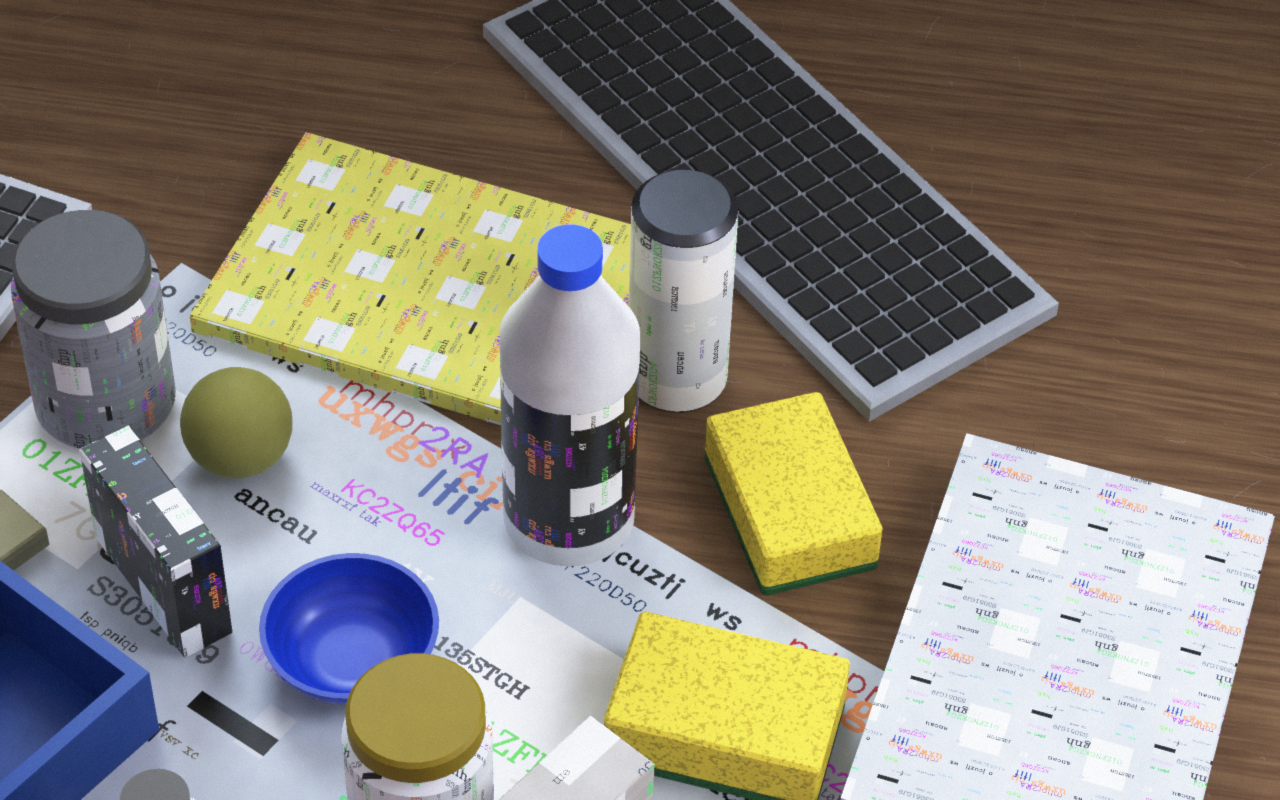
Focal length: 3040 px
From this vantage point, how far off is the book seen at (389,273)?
1.63 meters
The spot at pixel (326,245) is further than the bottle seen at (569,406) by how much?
0.22 meters
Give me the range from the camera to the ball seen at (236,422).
1.51 meters
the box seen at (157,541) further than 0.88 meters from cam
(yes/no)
yes
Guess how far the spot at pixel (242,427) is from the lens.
1.51 meters
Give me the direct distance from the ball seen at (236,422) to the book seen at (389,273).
0.16 meters
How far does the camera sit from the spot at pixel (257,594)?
1.51 meters
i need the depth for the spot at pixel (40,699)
1.46 meters
